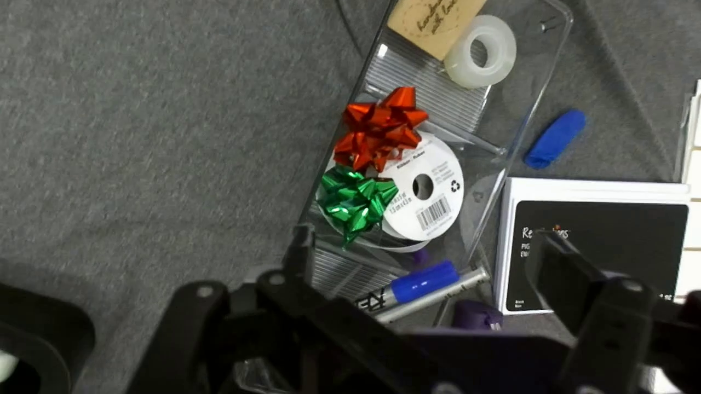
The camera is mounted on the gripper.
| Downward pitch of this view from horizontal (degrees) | 75 |
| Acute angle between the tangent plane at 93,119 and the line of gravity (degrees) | 90 |
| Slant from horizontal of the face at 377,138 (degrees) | 45 |
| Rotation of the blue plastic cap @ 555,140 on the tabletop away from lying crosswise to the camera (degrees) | 47 |
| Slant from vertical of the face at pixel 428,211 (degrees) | 73 |
